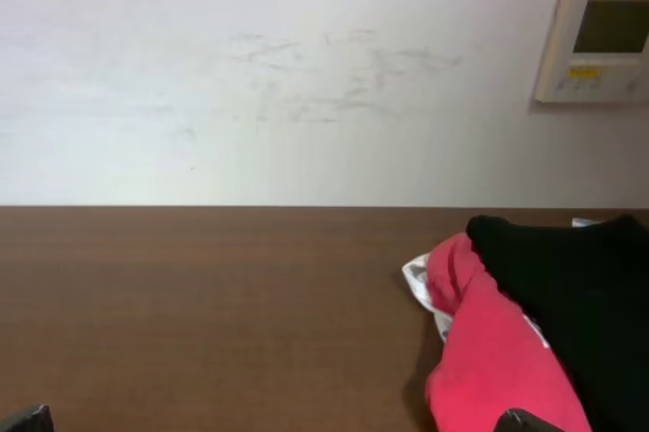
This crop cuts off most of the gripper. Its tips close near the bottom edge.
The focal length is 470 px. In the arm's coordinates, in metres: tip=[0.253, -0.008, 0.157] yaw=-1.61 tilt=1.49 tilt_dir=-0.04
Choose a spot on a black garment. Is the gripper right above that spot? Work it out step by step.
Black garment: pixel (625, 309)
Going straight down, the gripper lands: below the picture
Offset right in the picture ~ 0.302 m
Offset up in the picture ~ 0.264 m
Picture right, in the arm's axes = (cos(yaw), sin(yaw)) = (cos(-1.61), sin(-1.61)) = (-0.039, -0.999)
Picture up, in the arm's axes = (-sin(yaw), cos(yaw)) = (0.999, -0.039)
Move = offset right * picture right + offset up * picture up = 0.302 * (-0.039, -0.999) + 0.264 * (0.999, -0.039) = (0.252, -0.312) m
Target = tip + move = (0.253, -0.008) + (0.252, -0.312) = (0.505, -0.320) m
Length of the move = sqrt(0.252**2 + (-0.312)**2) = 0.401 m
Lined up (within 0.02 m)? 0.401 >= 0.02, so no
